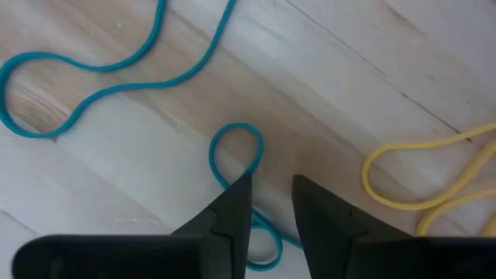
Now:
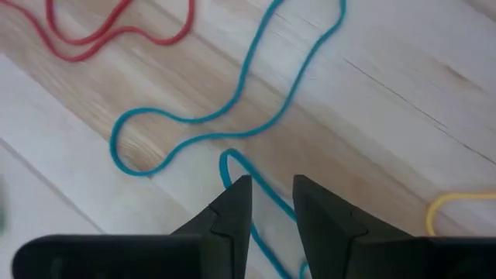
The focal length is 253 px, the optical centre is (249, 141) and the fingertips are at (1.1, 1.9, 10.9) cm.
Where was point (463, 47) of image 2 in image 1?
out of view
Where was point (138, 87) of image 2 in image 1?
[26, 26]
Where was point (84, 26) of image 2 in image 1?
out of view
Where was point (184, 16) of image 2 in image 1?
out of view
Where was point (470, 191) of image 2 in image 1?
[405, 141]
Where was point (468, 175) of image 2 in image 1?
[404, 125]
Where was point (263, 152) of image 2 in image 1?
[187, 104]
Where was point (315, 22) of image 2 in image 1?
out of view
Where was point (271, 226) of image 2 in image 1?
[196, 189]
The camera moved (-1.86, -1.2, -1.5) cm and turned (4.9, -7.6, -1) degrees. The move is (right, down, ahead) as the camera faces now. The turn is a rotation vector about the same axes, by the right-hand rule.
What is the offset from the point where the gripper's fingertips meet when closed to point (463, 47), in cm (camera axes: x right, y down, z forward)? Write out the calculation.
In image 1: out of view, so can't triangulate
Estimated depth ≈ 11.0 cm
Right of the camera = (x − centre x) × depth / focal length = (463 − 249) × 11.0 / 253 = 9.3 cm
Down from the camera = (y − centre y) × depth / focal length = (47 − 141) × 11.0 / 253 = -4.1 cm
From the fingertips = (right, down, depth) − fingertips = (9.3, -4.1, 11.0) − (1.1, 1.9, 10.9) = (8.2, -6.0, 0.1) cm
Would the fingertips close on that exact spot? no
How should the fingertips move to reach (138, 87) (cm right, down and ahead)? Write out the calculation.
In image 1: (26, 26)
Lens distortion: small
With the camera's turn undone = (26, 26) rotated by (-4.9, 7.6, 1) degrees = (87, 58)
Disparity in x = 87 − 138 = -51 px
Pixels from centre = 87 − 249 = -162 px
Depth = (focal length × move right − pixels from centre × move ahead) / disparity = (253 × (-1.86) − (-162) × (-1.5)) / (-51) = (-470.58 − 243) / (-51) = -713.58 / (-51) = 14.0 cm
Right of the camera = (x − centre x) × depth / focal length = (138 − 249) × 14.0 / 253 = -6.1 cm
Down from the camera = (y − centre y) × depth / focal length = (87 − 141) × 14.0 / 253 = -3.0 cm
From the fingertips = (right, down, depth) − fingertips = (-6.1, -3.0, 14.0) − (1.1, 1.9, 10.9) = (-7.2, -4.9, 3.1) cm
Would the fingertips close on that exact spot? no
